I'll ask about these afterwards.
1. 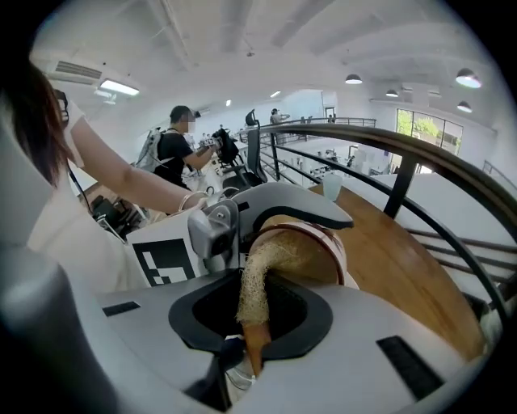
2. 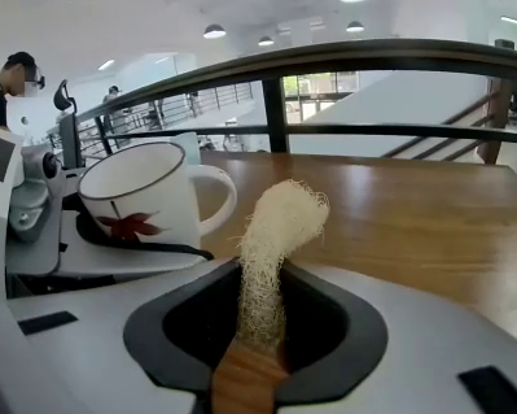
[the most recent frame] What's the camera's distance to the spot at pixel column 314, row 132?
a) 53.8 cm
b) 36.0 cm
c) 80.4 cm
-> a
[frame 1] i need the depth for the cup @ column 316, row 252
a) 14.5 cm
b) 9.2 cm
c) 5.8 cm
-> b
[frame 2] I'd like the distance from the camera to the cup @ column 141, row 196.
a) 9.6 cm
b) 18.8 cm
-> a
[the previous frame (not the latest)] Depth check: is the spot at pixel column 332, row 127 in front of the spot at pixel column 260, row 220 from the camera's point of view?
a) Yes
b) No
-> b
